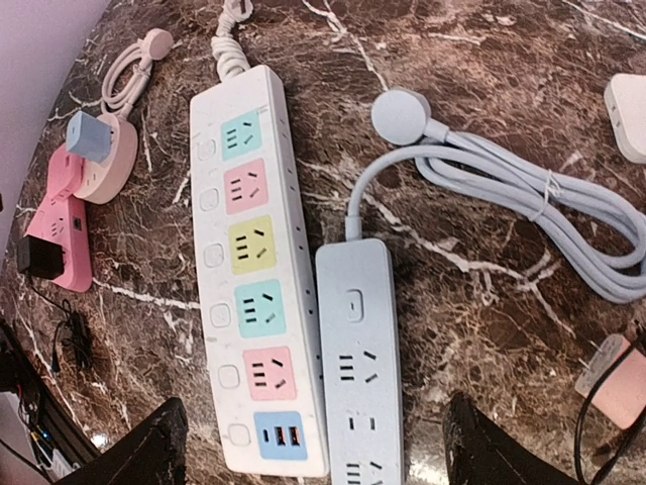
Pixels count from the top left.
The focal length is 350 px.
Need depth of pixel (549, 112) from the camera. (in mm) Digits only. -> 193
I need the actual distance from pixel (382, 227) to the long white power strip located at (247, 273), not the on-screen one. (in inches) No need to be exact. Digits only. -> 4
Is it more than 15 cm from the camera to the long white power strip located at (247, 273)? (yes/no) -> yes
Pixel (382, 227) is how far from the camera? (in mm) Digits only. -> 225
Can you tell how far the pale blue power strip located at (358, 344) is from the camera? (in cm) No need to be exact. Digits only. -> 19
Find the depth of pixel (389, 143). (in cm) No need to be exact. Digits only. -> 23
